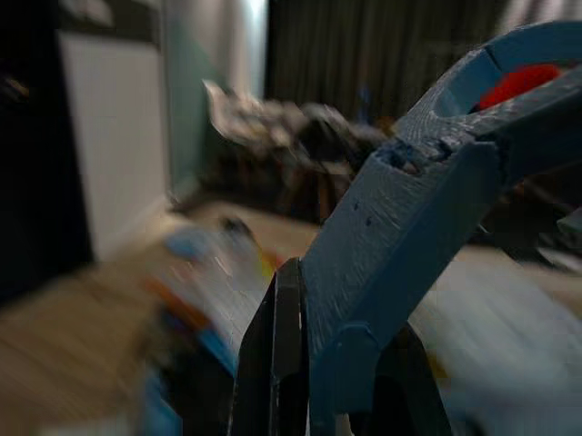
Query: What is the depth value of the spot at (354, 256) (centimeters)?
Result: around 6.8 cm
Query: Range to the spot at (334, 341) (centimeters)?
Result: around 6.2 cm
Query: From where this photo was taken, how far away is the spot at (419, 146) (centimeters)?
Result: around 6.7 cm
